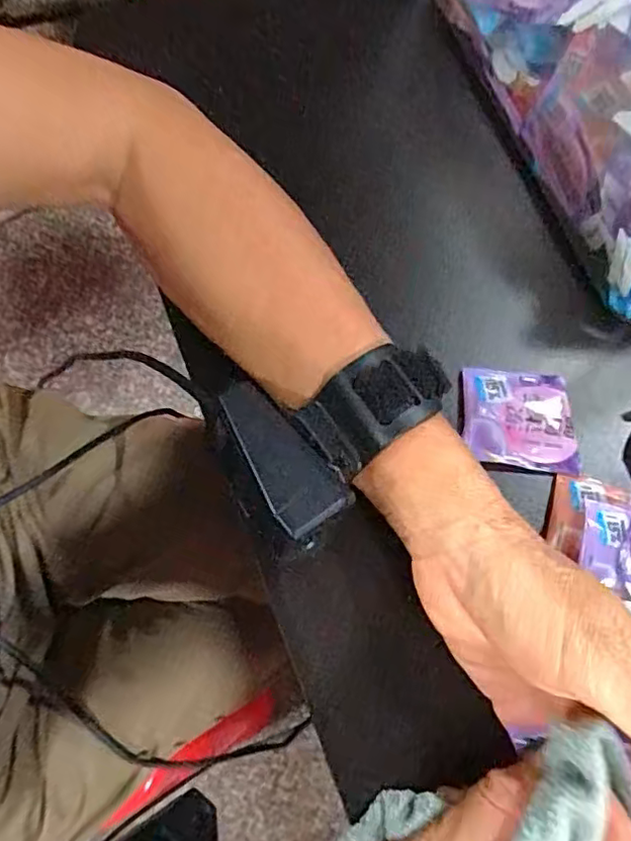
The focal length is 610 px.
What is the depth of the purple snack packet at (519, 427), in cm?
29.1
